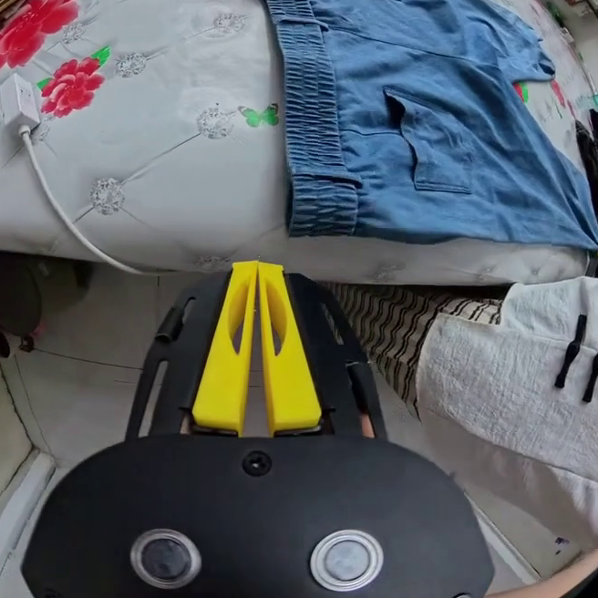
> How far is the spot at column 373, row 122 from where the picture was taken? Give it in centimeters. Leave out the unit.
19.3
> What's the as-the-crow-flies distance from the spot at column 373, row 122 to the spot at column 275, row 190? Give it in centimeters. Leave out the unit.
11.5
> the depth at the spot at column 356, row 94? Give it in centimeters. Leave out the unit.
18.3
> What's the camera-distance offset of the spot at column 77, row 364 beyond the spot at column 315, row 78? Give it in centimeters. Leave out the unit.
61.0
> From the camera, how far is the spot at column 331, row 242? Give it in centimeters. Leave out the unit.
21.6
